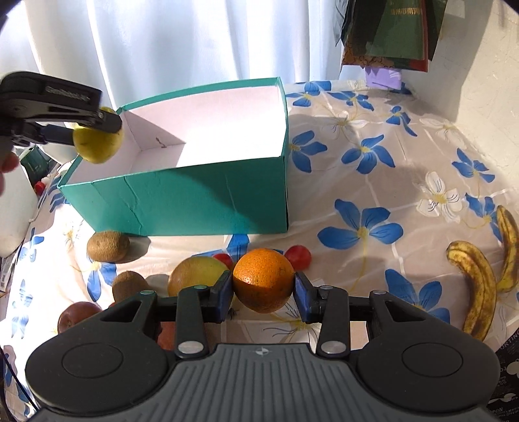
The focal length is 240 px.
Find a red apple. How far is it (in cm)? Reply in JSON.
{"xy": [78, 311], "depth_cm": 17.9}
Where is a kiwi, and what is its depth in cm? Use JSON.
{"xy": [105, 246], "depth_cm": 25.0}
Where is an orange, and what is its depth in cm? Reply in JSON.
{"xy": [263, 274], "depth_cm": 11.4}
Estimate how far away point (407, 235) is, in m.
0.251
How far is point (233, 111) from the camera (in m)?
0.361
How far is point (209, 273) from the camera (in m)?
0.191
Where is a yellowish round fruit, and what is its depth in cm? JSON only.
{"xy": [96, 145], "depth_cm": 18.7}
